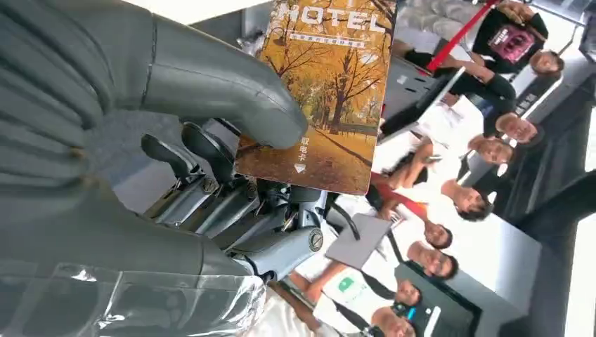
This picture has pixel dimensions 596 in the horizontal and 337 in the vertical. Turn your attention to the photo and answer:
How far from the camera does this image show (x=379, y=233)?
1455mm
